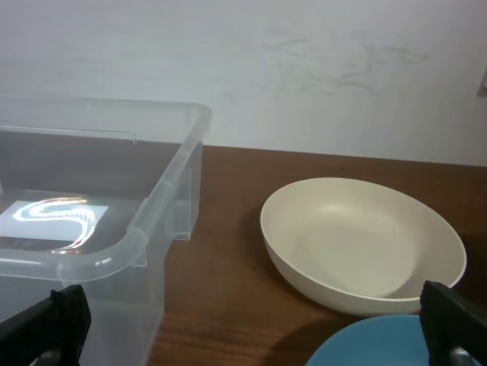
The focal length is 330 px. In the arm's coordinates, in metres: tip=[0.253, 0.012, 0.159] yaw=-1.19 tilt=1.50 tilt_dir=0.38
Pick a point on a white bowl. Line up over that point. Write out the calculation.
White bowl: at (358, 242)
Where the gripper would land: below the picture
Offset right in the picture ~ 0.139 m
Offset up in the picture ~ 0.242 m
Picture right, in the arm's axes = (cos(yaw), sin(yaw)) = (cos(-1.19), sin(-1.19)) = (0.372, -0.928)
Picture up, in the arm's axes = (-sin(yaw), cos(yaw)) = (0.928, 0.372)
Move = offset right * picture right + offset up * picture up = 0.139 * (0.372, -0.928) + 0.242 * (0.928, 0.372) = (0.276, -0.039) m
Target = tip + move = (0.253, 0.012) + (0.276, -0.039) = (0.529, -0.027) m
Distance to move = sqrt(0.276**2 + (-0.039)**2) = 0.279 m
Lined up before the move (within 0.02 m)? 0.279 >= 0.02, so no
